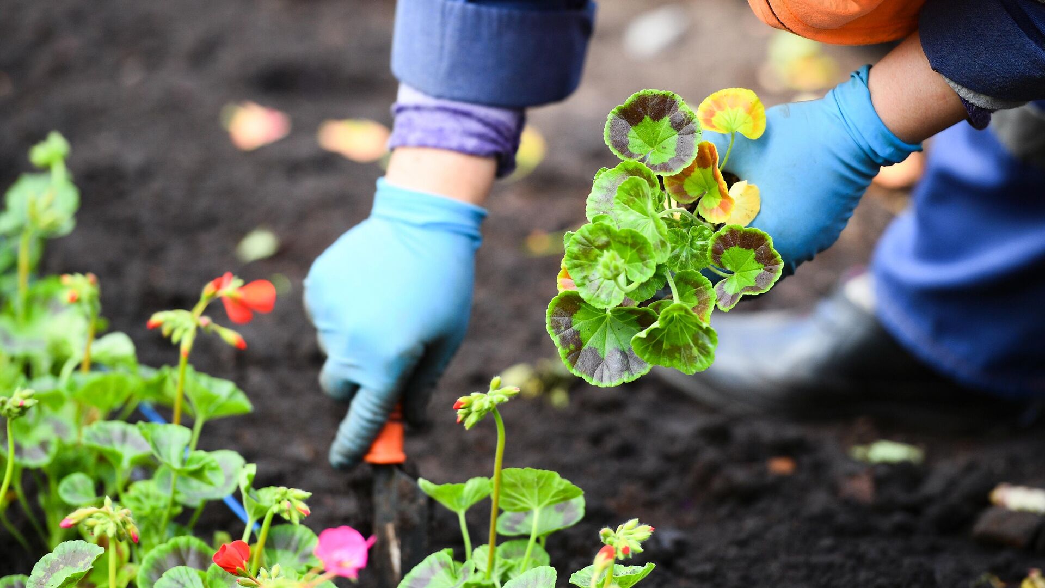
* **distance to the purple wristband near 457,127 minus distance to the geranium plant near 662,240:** 0.22 m
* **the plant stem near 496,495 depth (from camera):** 0.68 m
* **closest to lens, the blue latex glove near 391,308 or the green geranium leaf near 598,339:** the green geranium leaf
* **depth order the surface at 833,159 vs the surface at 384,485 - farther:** the surface at 384,485
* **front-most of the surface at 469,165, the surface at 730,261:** the surface at 730,261
